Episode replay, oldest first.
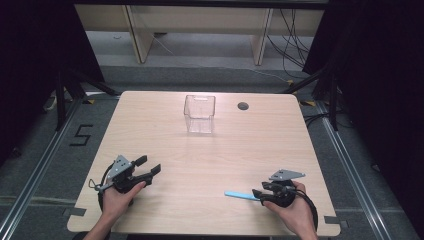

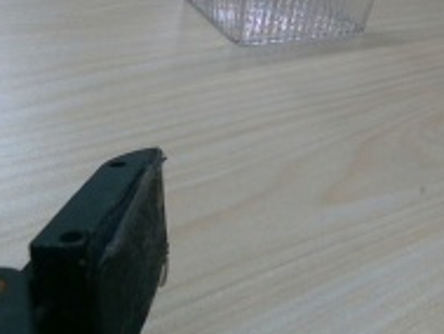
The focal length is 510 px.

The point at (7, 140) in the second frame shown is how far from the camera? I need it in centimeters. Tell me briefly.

I'd say 20.2 centimeters.

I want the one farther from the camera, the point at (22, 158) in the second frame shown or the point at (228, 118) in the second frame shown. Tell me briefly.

The point at (228, 118) in the second frame shown is the farther one.

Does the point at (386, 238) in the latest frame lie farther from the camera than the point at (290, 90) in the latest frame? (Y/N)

N

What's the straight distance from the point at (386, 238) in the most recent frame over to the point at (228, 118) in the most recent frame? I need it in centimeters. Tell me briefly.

Approximately 8.9 centimeters.

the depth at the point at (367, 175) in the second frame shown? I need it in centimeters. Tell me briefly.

About 20.8 centimeters from the camera.

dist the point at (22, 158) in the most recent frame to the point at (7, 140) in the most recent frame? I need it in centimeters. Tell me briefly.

That's roughly 1.4 centimeters.

